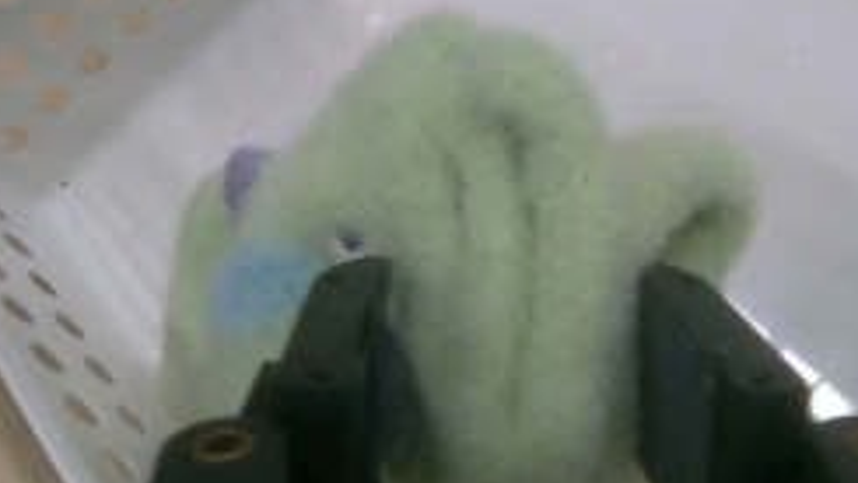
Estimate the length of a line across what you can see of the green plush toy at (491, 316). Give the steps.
Actual size: about 5.5 cm
Opposite edges: (302, 134), (635, 455)
Size in the image = sqrt((635 - 302)^2 + (455 - 134)^2) = 463 px
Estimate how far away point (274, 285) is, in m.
0.10
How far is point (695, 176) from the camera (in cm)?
8.7
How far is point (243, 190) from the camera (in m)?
0.10
